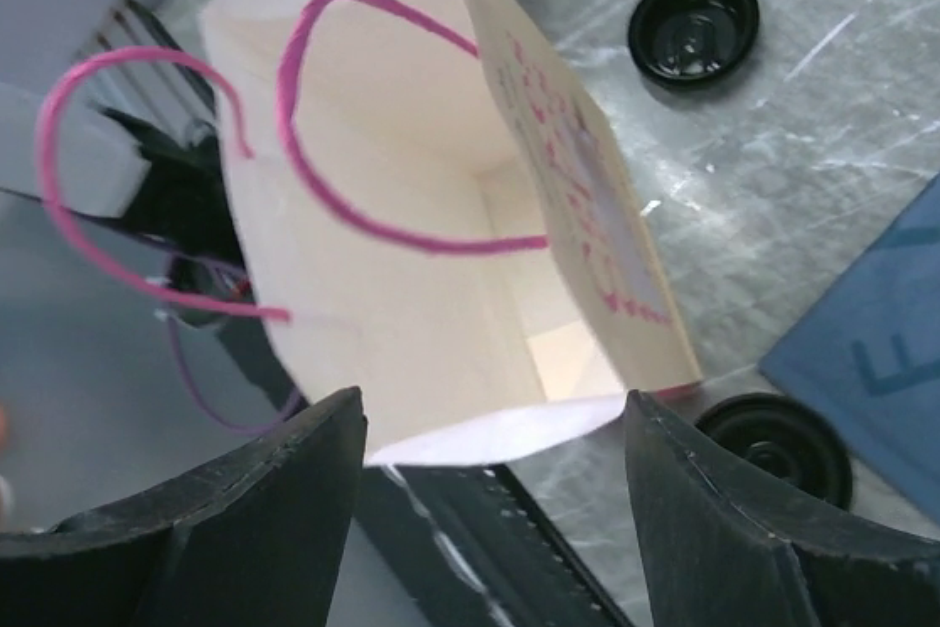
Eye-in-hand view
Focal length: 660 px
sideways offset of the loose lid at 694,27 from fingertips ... 0.132 meters right
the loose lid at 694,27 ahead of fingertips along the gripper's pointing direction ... 0.388 meters
